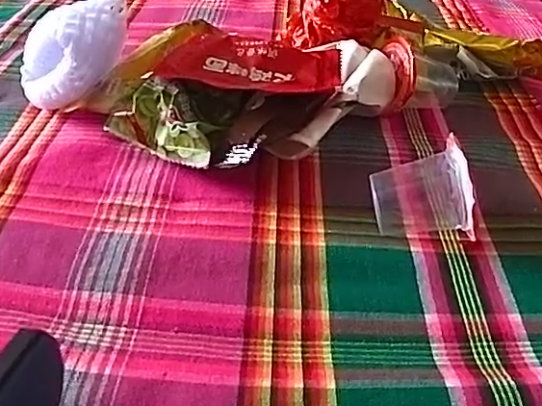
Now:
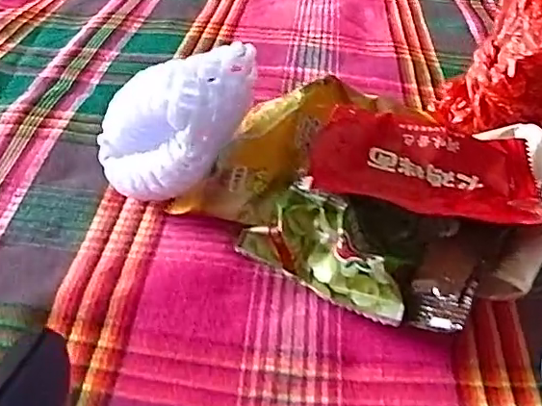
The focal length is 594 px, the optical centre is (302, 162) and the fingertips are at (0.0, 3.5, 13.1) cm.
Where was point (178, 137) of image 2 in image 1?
[65, 55]
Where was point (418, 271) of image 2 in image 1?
[228, 134]
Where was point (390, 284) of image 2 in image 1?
[201, 138]
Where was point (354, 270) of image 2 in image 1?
[177, 131]
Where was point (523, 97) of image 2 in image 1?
[339, 18]
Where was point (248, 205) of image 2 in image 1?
[119, 102]
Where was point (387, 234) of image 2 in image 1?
[216, 115]
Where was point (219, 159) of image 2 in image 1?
[103, 74]
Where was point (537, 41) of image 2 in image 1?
out of view
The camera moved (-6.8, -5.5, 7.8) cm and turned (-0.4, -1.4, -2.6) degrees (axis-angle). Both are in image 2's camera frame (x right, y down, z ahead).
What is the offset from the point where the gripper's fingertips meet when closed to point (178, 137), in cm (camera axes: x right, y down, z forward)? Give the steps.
In image 1: (65, 55)
Lens distortion: too large to triangulate
Depth ~ 21.7 cm
Right of the camera = (x - centre x) * depth / focal length = (178 - 302) * 21.7 / 594 = -4.5 cm
Down from the camera = (y - centre y) * depth / focal length = (137 - 162) * 21.7 / 594 = -0.9 cm
From the fingertips = (right, down, depth) - fingertips = (-4.5, -0.9, 21.7) - (0.0, 3.5, 13.1) = (-4.5, -4.4, 8.6) cm
Between the fingers? no
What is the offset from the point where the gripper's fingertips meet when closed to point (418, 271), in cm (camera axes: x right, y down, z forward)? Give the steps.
In image 1: (228, 134)
Lens distortion: small
Corrected for the turn = (228, 134) rotated by (0.4, 1.4, 2.6) degrees = (244, 127)
Parallax in x = 244 - 418 = -174 px
Pixels from centre = 244 - 302 = -58 px
Depth = (focal length * move right - pixels from centre * move ahead) / parallax = (594 * (-6.8) - (-58) * 7.8) / (-174) = (-4039.2 - (-452.4)) / (-174) = -3586.8 / (-174) = 20.6 cm
Right of the camera = (x - centre x) * depth / focal length = (418 - 302) * 20.6 / 594 = 4.0 cm
Down from the camera = (y - centre y) * depth / focal length = (271 - 162) * 20.6 / 594 = 3.8 cm
From the fingertips = (right, down, depth) - fingertips = (4.0, 3.8, 20.6) - (0.0, 3.5, 13.1) = (4.0, 0.3, 7.5) cm
Between the fingers? no
